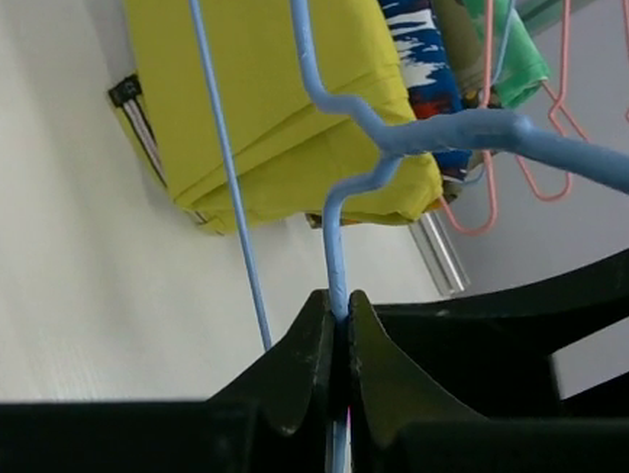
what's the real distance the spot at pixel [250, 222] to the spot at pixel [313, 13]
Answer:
Close to 20.4 cm.
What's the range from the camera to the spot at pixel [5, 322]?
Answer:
45.6 cm from the camera.
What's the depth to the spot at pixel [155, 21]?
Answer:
About 51.6 cm.
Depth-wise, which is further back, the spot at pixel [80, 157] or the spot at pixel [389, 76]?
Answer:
The spot at pixel [80, 157] is more distant.
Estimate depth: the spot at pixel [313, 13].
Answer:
It's about 41.4 cm away.
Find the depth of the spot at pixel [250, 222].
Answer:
Roughly 53.9 cm from the viewpoint.
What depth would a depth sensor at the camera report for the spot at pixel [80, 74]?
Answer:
57.4 cm.
